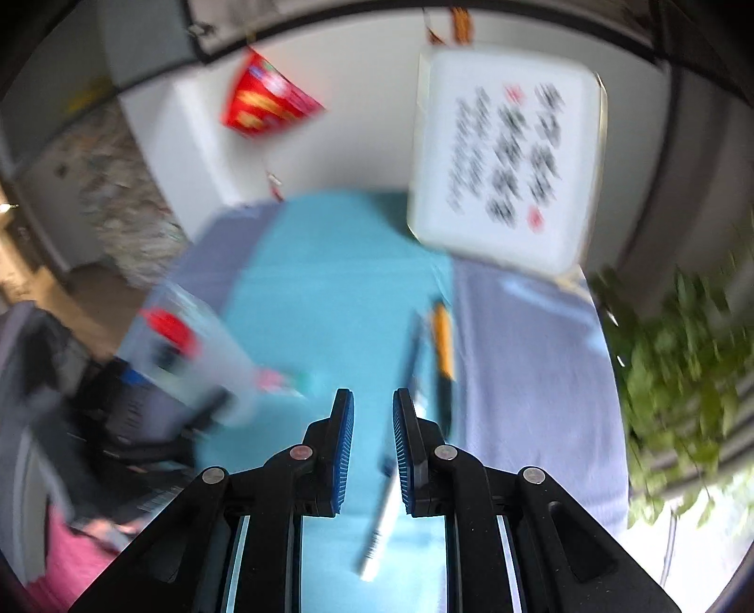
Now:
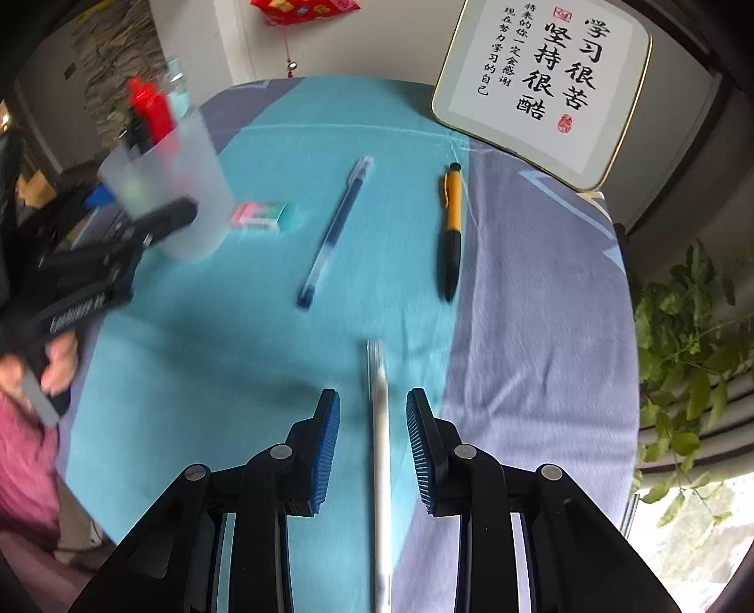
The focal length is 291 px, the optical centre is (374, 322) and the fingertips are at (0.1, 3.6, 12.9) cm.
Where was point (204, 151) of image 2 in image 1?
[222, 344]
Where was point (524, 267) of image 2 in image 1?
[510, 390]
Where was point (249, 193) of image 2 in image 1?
[266, 356]
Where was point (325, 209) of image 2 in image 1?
[336, 370]
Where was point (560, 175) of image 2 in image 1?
[537, 271]
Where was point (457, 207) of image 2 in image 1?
[447, 350]
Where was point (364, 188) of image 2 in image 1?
[366, 343]
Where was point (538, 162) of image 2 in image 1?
[515, 260]
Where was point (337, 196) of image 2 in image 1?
[344, 355]
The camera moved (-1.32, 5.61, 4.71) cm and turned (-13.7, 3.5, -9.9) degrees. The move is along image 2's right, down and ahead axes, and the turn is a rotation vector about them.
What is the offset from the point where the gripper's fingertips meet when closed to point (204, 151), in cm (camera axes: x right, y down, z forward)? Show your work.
Match in image 1: (222, 344)
Lens distortion: too large to triangulate
Depth by eye ~ 13.4 cm
Right of the camera ~ -10.6 cm
Down from the camera ~ -10.6 cm
Offset = (right, down, depth) - fingertips = (-10.6, -10.6, 13.4) - (0.1, 3.6, 12.9) = (-10.7, -14.2, 0.5) cm
Would the fingertips close on that exact spot? no
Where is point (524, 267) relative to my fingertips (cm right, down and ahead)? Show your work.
Match in image 1: (510, 390)
Lens distortion: too large to triangulate
Depth by eye ~ 17.4 cm
Right of the camera ~ 10.0 cm
Down from the camera ~ -3.7 cm
Offset = (right, down, depth) - fingertips = (10.0, -3.7, 17.4) - (0.1, 3.6, 12.9) = (9.9, -7.3, 4.5) cm
Would the fingertips close on that exact spot? no
